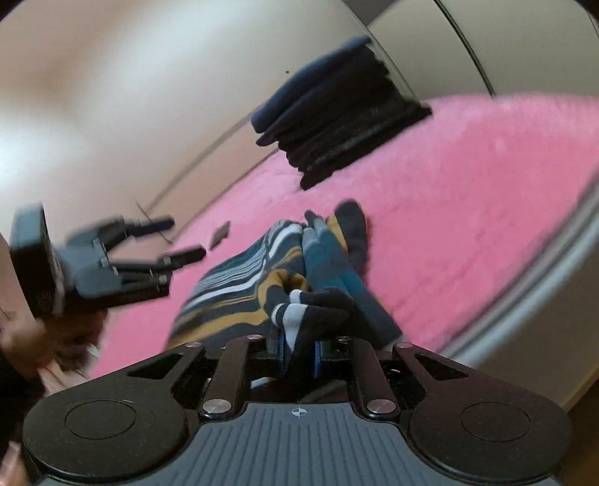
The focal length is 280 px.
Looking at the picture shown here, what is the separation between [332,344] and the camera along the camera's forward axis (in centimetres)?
9.7

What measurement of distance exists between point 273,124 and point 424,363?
1.834ft

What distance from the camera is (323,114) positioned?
50.5 cm

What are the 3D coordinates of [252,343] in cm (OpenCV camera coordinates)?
(-1.5, 3.0, 9.2)

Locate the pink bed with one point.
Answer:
(468, 194)

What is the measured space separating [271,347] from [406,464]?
68mm

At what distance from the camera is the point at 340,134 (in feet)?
1.70

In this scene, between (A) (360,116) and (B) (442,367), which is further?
(A) (360,116)

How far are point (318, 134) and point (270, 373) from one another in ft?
1.76

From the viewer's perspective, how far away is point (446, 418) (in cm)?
4.6

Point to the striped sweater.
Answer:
[240, 284]

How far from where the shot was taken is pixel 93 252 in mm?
160

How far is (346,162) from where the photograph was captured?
0.54 meters

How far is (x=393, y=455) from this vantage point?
0.04 meters

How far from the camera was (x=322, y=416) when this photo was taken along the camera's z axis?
54 mm

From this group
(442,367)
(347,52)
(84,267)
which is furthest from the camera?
(347,52)

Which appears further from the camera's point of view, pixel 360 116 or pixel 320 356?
pixel 360 116

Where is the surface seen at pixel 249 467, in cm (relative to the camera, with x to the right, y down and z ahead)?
(-0.9, 3.8, 3.9)

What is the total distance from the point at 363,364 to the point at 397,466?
39mm
